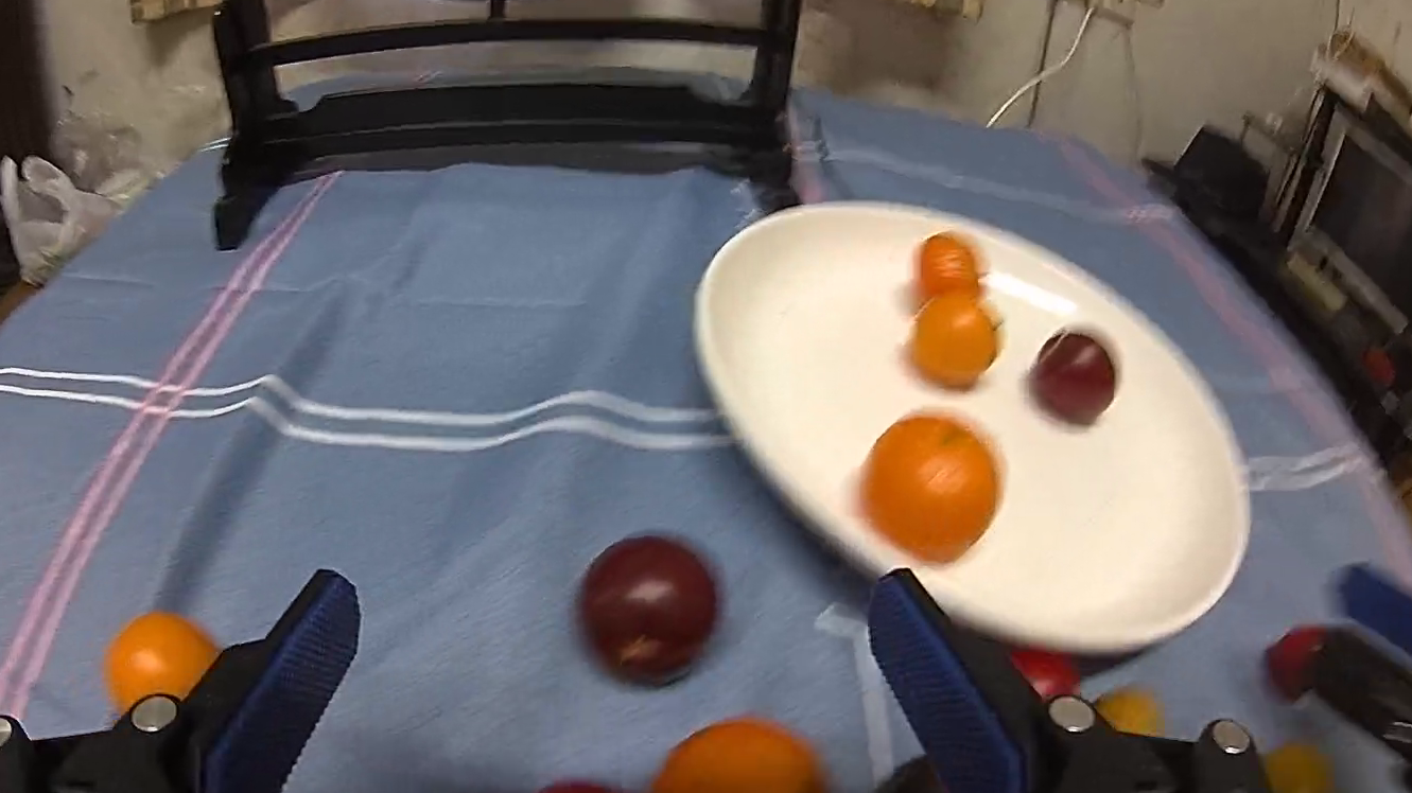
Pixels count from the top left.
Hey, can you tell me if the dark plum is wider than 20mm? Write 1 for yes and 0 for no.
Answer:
1
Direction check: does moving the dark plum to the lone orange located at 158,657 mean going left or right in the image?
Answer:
left
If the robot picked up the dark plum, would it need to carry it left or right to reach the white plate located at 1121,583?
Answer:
right
